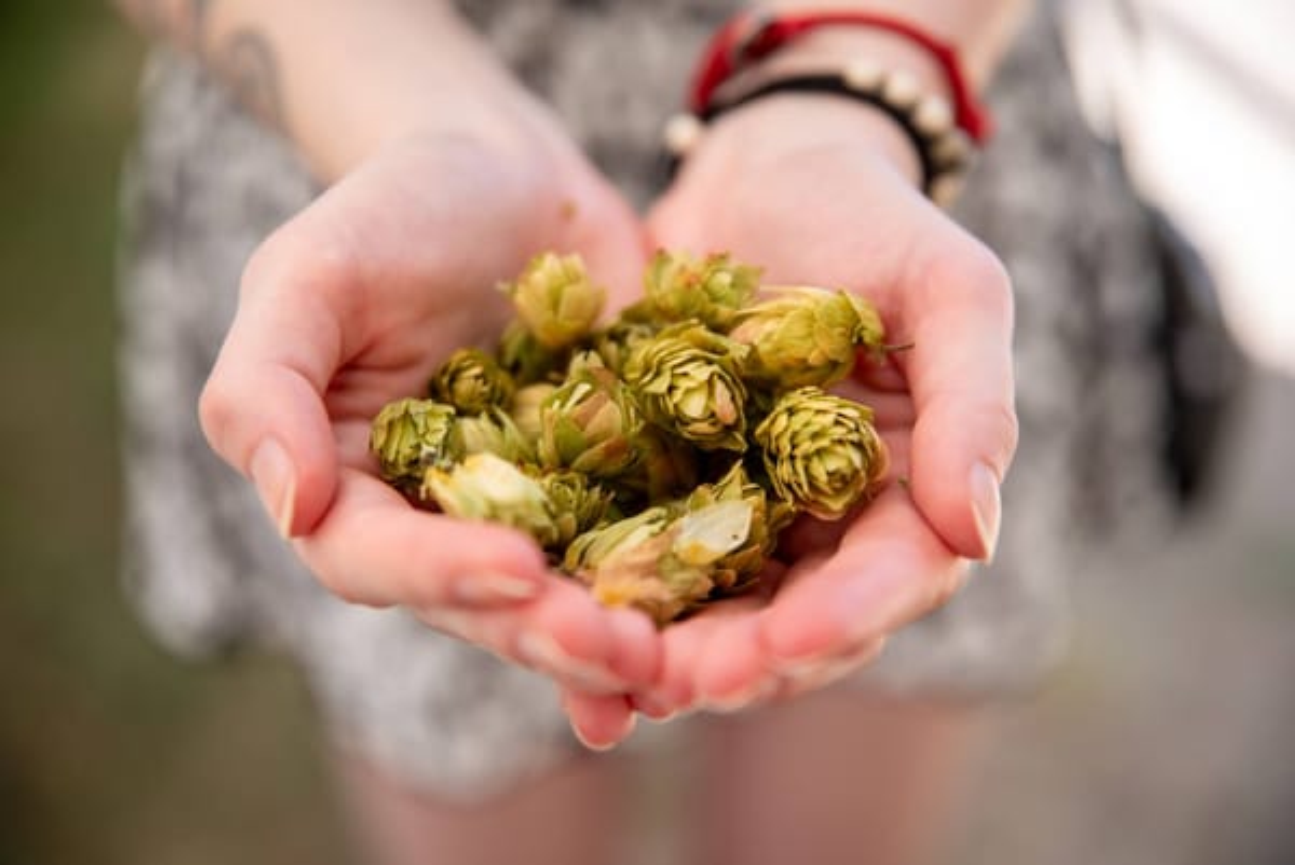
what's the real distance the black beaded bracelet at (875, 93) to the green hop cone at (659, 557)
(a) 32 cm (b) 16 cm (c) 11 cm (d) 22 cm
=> b
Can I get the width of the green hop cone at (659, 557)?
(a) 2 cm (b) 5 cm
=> a
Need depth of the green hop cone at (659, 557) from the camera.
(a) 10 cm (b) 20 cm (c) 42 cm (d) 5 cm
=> c
